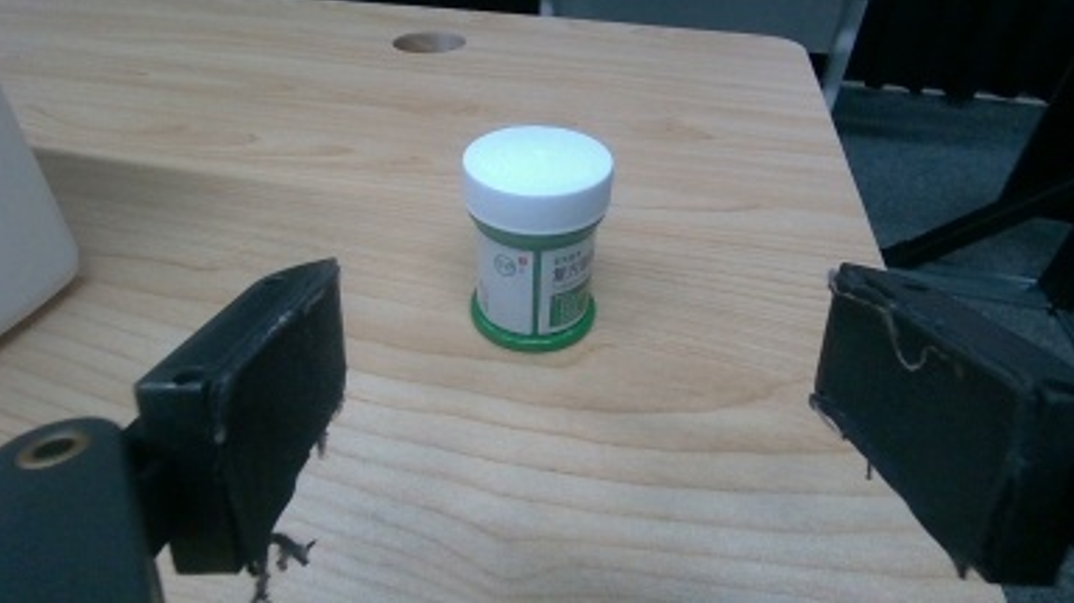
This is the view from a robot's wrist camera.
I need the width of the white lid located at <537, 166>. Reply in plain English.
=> The estimated width of the white lid located at <537, 166> is 37 mm.
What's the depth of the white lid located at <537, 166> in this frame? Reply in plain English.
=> The camera is separated from the white lid located at <537, 166> by 158 mm.
